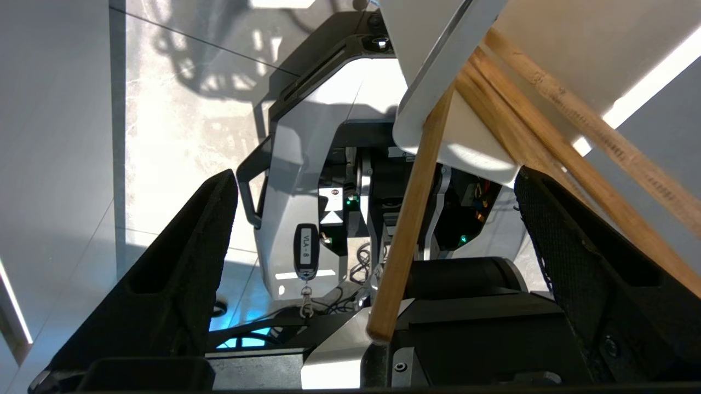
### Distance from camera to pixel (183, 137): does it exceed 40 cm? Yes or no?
Yes.

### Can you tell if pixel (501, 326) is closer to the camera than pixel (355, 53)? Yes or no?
Yes.

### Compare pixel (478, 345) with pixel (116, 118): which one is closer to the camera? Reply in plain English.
That's pixel (478, 345).

